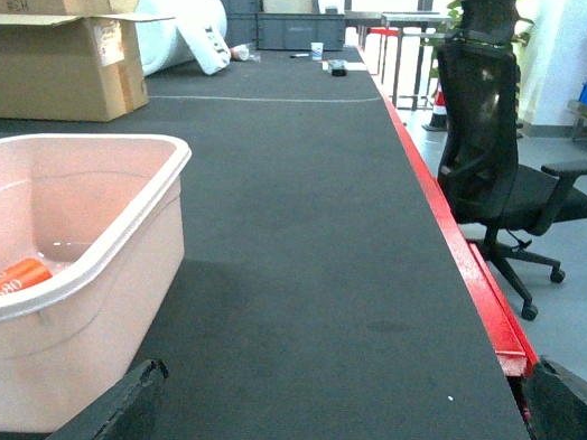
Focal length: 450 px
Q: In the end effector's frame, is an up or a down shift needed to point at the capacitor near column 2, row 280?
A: Shift down.
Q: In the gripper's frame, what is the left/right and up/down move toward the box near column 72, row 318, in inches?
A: It's 6.2 inches to the left and 3.8 inches down.
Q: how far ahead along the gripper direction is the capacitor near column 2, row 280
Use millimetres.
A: Around 292 millimetres to go.
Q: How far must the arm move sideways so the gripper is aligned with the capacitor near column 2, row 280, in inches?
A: 12.0 inches to the left, approximately.
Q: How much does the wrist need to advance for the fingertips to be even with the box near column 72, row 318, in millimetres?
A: Looks like 151 millimetres.
